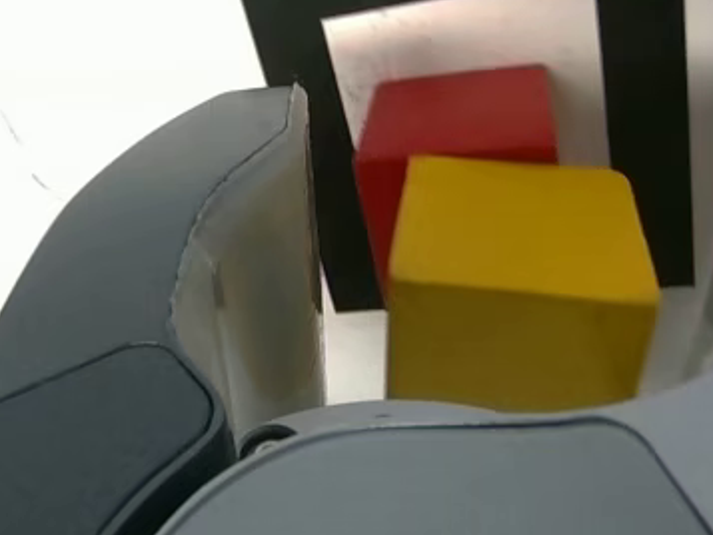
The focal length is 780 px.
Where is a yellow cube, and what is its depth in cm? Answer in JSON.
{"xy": [524, 290], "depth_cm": 11.8}
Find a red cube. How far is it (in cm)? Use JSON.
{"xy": [488, 114], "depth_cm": 16.4}
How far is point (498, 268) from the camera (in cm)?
12.2
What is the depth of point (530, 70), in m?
0.18
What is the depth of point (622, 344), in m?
0.12
